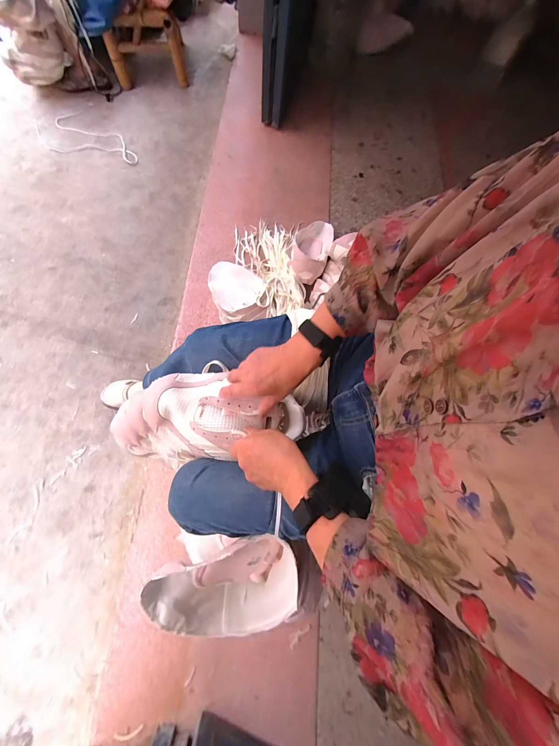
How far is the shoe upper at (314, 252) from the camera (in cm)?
101.1
